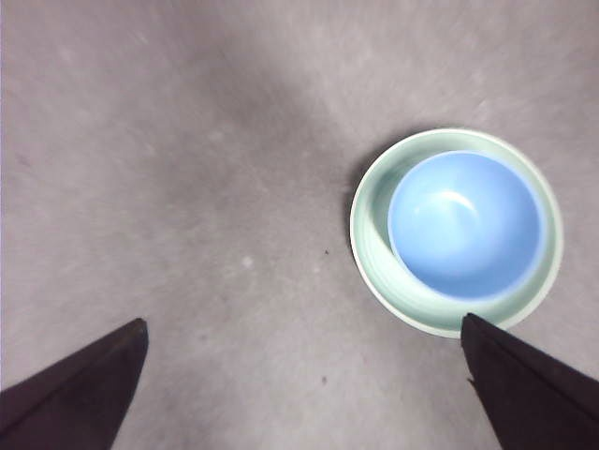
Question: Quick one: lateral offset from the jaws to the green plate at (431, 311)? I need it in inches. Return JSON. Positive means left.
Answer: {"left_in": -4.5}

Question: How far should the end effector advance along its axis to be level with the green plate? I need it in inches. Return JSON.
Answer: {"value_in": 9.4}

